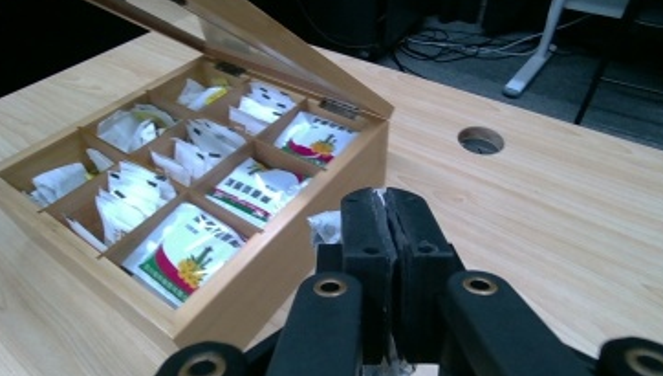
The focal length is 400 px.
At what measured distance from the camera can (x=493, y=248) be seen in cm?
32.8

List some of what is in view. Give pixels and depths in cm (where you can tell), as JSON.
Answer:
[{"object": "open box", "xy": [260, 276], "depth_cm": 25.8}, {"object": "small white tea bag", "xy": [380, 365]}]

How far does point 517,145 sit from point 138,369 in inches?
15.76

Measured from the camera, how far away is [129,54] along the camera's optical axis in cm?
60.2

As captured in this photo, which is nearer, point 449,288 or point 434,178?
point 449,288

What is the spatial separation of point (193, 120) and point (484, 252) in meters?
0.270

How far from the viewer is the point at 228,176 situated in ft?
1.010

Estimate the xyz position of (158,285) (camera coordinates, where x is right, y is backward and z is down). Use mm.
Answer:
(-107, -250, 60)

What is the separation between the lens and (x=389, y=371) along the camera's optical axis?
0.085 meters

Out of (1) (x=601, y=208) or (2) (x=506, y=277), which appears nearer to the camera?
(2) (x=506, y=277)

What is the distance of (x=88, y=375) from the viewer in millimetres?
270

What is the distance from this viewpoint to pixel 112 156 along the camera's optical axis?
325 millimetres

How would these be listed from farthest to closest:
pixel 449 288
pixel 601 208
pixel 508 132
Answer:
pixel 508 132 > pixel 601 208 > pixel 449 288

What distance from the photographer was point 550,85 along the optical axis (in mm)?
1730

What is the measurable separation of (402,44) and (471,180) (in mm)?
1812

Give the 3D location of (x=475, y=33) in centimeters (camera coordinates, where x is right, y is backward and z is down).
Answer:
(76.5, -208.9, -81.7)

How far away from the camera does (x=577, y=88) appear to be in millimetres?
1698

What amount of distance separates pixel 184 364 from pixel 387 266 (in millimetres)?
39
